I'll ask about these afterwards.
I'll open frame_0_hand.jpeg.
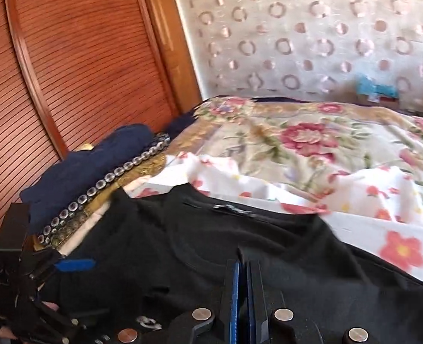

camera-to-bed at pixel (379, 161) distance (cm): 66.4
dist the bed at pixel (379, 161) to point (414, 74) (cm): 117.1
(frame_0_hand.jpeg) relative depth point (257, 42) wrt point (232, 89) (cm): -37.5
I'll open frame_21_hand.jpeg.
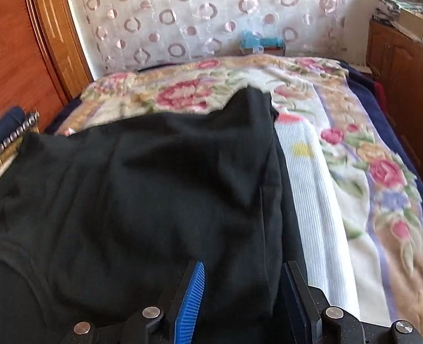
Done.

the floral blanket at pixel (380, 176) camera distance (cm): 47.3
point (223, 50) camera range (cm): 174.9
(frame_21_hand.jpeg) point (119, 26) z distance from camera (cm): 165.5
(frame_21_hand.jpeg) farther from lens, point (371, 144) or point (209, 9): point (209, 9)
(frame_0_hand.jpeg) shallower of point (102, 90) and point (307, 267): point (307, 267)
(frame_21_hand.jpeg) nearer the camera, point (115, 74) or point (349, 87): point (349, 87)
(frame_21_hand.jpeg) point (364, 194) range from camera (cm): 45.3
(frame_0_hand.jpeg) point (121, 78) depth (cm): 102.1
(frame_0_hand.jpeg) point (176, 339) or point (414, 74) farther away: point (414, 74)
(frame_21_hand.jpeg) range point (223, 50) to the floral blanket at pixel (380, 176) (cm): 164.1
